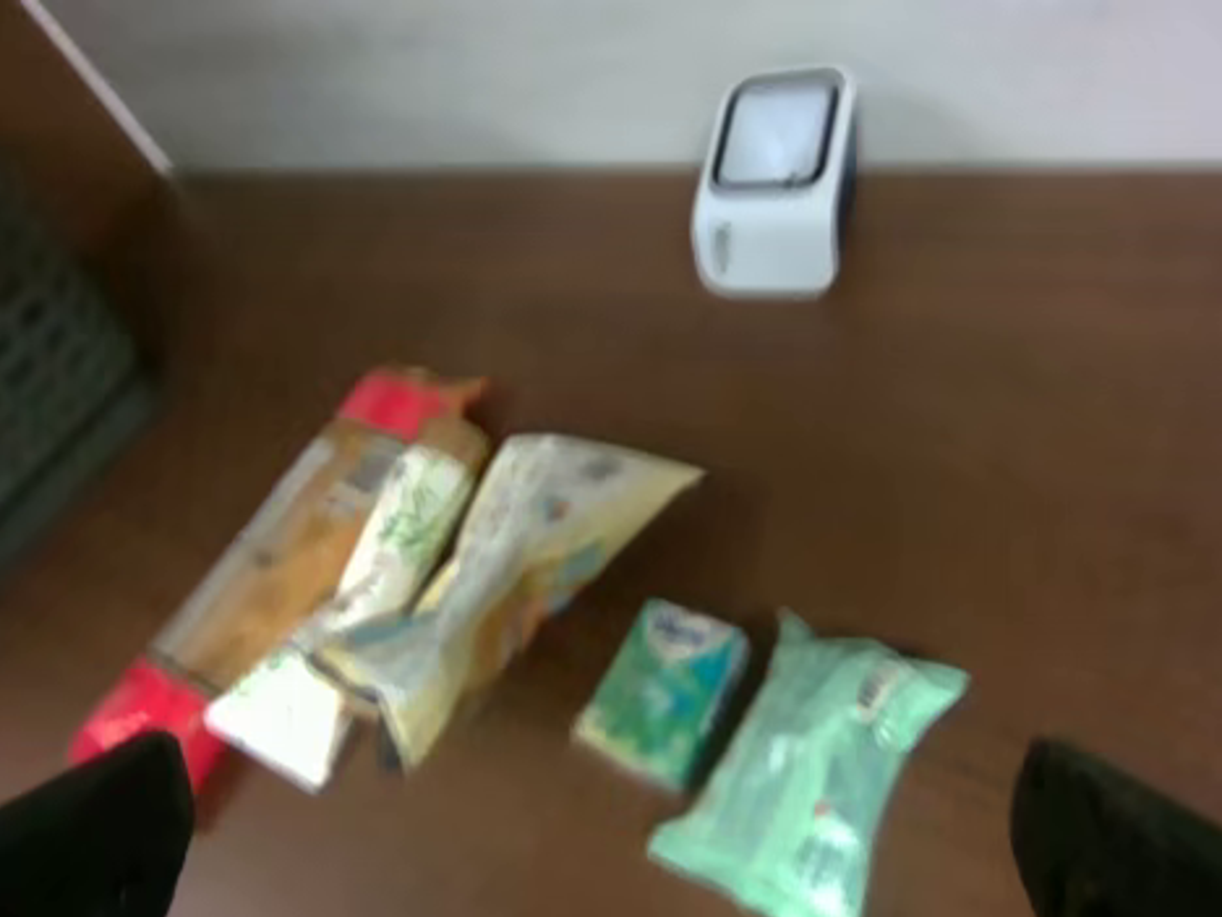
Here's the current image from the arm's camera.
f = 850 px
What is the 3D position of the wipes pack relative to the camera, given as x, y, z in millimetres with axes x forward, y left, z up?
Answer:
(324, -82, -118)
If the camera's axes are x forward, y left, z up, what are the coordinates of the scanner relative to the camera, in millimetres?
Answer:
(527, -110, 179)
